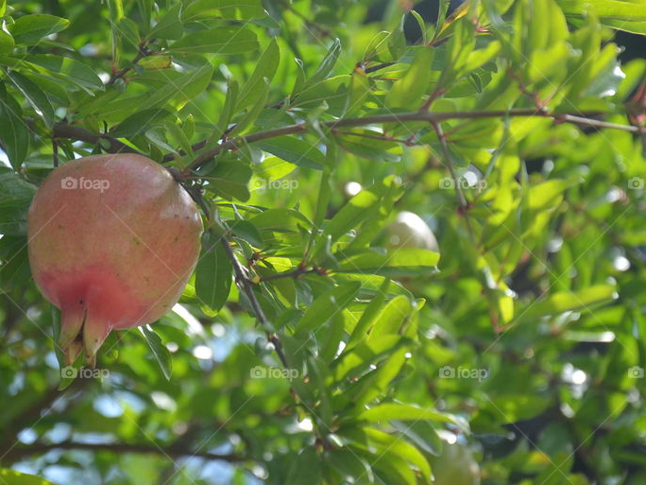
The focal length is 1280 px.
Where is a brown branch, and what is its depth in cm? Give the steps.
Pixel: (400, 116)
Edges: (181, 173), (642, 128)
Span in the image = √((642 − 181)² + (173 − 128)²) = 463 px
Real span ≈ 19.7 cm
Distance = focal length × real span ÷ span in the image = 1280 × 19.7 ÷ 463 = 54.5 cm
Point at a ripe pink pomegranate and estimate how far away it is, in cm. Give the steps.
Pixel: (110, 245)
Edges: (71, 362), (135, 154)
Span in the image = √((135 − 71)² + (362 − 154)²) = 218 px
Real span ≈ 9.2 cm
Distance = focal length × real span ÷ span in the image = 1280 × 9.2 ÷ 218 = 54.0 cm
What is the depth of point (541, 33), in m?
0.500
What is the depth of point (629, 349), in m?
0.942
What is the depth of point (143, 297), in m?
0.549
